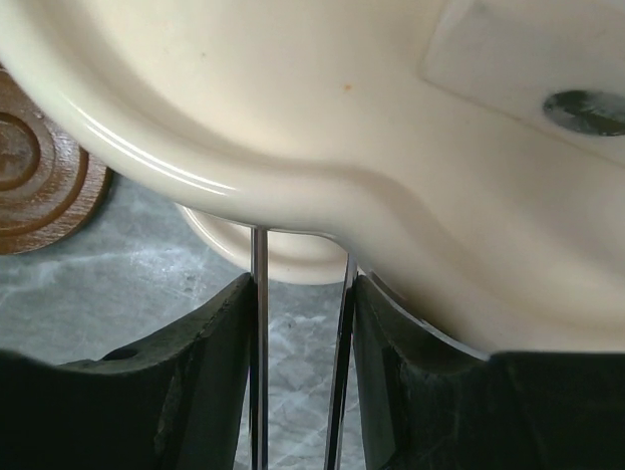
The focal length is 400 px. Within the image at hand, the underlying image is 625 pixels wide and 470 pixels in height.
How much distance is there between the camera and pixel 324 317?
9.30 inches

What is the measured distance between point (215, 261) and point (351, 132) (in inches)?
6.52

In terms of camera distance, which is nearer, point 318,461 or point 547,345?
point 547,345

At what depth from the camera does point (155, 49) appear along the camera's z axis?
0.255ft

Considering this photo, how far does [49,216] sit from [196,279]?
83mm

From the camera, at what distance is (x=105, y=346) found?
23.5cm

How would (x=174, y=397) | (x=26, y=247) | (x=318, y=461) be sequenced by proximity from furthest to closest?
1. (x=318, y=461)
2. (x=26, y=247)
3. (x=174, y=397)

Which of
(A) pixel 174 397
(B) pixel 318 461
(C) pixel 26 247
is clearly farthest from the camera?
(B) pixel 318 461

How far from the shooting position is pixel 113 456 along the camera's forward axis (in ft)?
0.18

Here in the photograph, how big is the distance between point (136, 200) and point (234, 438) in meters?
0.16

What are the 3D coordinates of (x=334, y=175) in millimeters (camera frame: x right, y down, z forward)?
(4, -12, 78)

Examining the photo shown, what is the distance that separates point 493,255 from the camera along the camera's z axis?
82 millimetres

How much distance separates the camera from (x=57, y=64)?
0.235 feet

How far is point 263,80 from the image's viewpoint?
0.269ft

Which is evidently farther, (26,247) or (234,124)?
(26,247)

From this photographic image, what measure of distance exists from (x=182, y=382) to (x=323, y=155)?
0.05 metres

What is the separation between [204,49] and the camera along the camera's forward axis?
80mm

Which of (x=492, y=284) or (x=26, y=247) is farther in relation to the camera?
(x=26, y=247)

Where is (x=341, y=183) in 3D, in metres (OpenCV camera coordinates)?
(0.006, -0.010, 0.077)

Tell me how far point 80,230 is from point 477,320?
224 millimetres

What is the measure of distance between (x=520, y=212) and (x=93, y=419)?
86mm

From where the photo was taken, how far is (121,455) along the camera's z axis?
0.185 feet

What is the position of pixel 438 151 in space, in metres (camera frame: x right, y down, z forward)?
(0.027, -0.018, 0.085)
